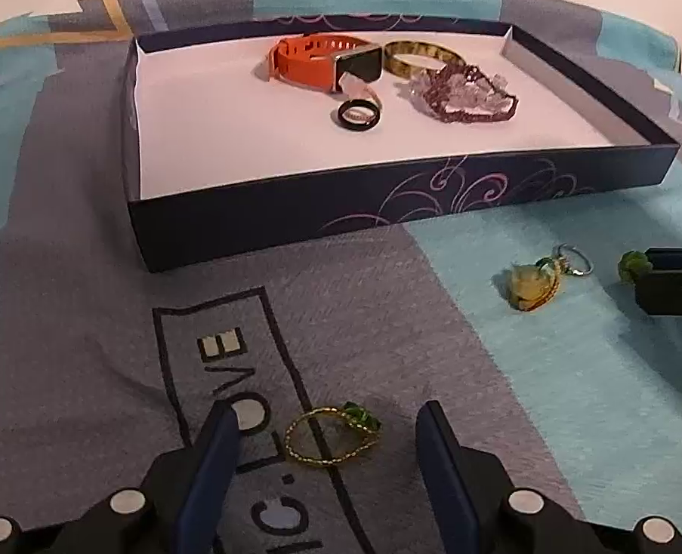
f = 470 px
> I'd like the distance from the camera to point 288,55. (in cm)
27.4
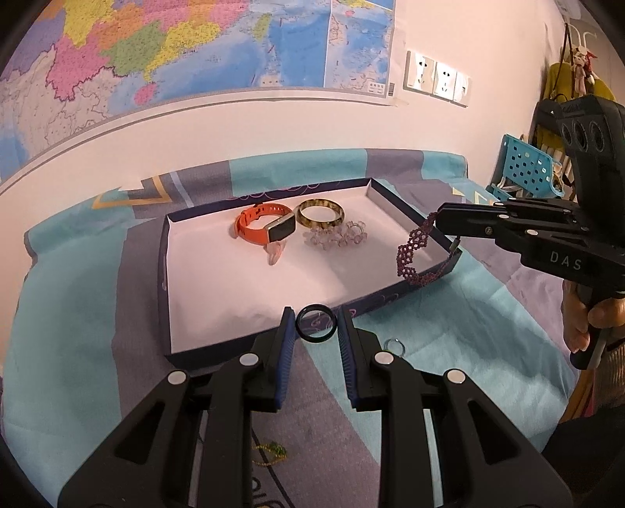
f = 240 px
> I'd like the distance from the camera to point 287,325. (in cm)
10.2
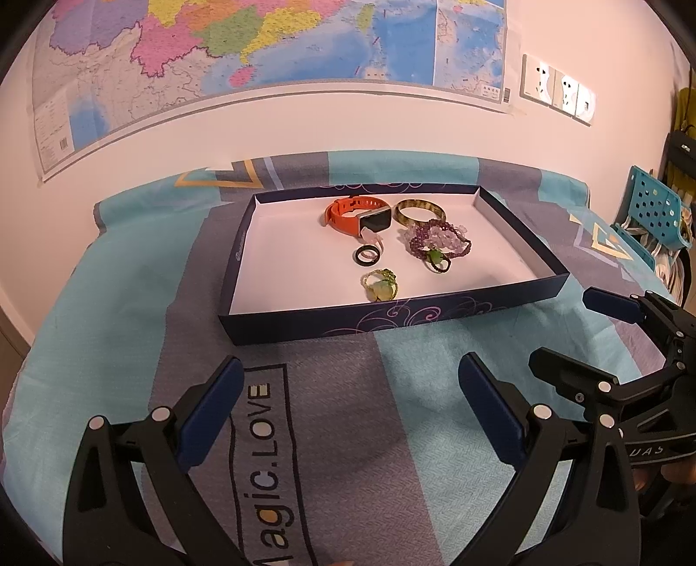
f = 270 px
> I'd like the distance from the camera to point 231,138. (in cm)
32.5
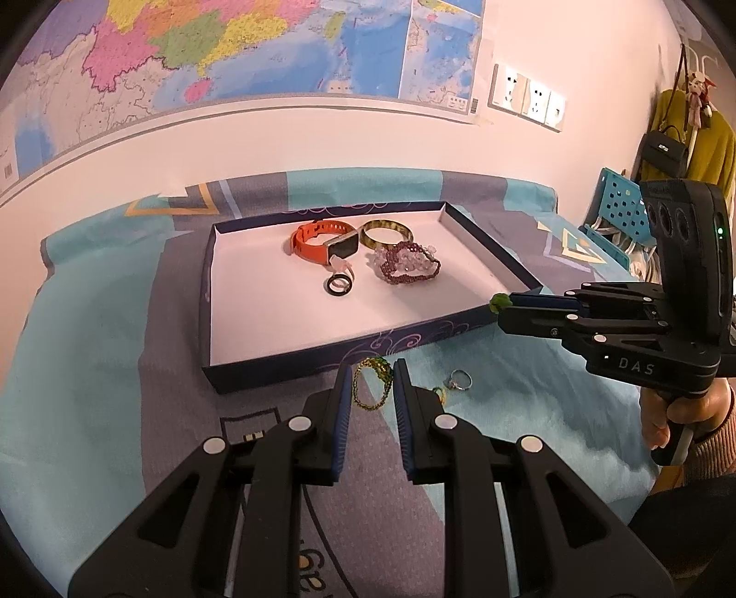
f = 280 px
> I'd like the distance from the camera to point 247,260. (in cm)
26.7
